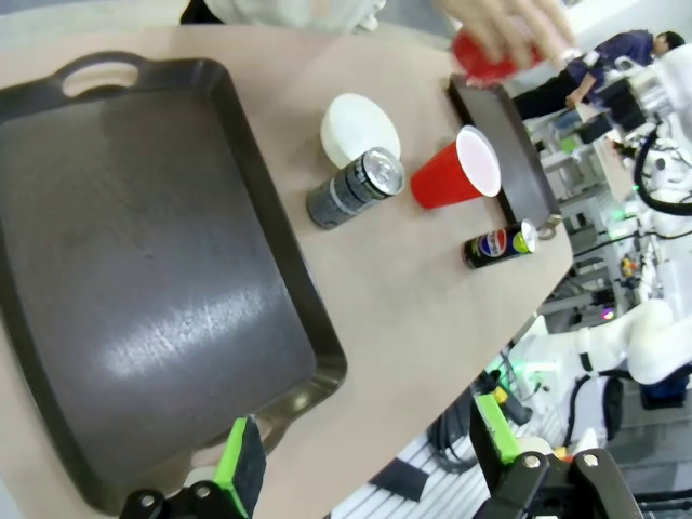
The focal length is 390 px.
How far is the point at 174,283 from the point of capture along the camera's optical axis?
330 mm

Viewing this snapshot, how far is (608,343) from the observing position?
0.758 metres

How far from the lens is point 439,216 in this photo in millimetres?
600

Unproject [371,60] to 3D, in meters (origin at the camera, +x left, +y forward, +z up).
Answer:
(-0.044, 0.606, 0.350)

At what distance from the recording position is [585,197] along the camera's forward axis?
225.4cm

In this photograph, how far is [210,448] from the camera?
0.309m

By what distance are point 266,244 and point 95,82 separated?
0.254 meters

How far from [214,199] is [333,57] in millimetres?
328

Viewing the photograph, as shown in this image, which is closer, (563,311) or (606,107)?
(606,107)

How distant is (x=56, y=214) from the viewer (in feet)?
0.897

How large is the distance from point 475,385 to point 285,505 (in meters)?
0.542

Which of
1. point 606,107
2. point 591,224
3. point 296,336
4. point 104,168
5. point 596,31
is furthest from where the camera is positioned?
point 596,31

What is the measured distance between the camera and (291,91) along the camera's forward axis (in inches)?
18.80

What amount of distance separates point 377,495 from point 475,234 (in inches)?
18.58

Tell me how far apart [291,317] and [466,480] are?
0.581 meters

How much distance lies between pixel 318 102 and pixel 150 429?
44.0cm

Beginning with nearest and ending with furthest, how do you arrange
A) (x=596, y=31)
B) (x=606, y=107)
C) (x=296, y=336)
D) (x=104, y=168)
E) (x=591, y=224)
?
(x=104, y=168)
(x=296, y=336)
(x=606, y=107)
(x=591, y=224)
(x=596, y=31)

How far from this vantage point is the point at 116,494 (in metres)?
0.246

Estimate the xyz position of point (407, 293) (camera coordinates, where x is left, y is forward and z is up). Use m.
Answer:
(-0.081, 0.513, -0.037)

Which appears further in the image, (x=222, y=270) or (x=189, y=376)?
(x=222, y=270)

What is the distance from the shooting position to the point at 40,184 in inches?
10.50

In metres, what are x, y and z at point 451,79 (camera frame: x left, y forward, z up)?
(-0.212, 0.706, 0.372)

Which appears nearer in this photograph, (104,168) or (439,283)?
(104,168)
